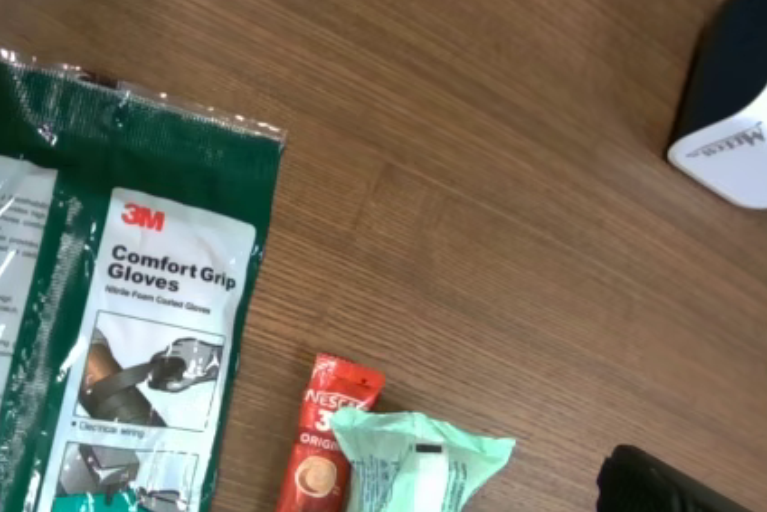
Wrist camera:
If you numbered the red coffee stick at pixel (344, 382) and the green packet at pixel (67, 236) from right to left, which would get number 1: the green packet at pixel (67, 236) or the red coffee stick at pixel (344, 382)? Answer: the red coffee stick
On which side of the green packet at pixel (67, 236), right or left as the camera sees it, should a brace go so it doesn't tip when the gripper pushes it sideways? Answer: left
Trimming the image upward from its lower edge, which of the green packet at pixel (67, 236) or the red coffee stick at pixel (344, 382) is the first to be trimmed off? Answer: the red coffee stick
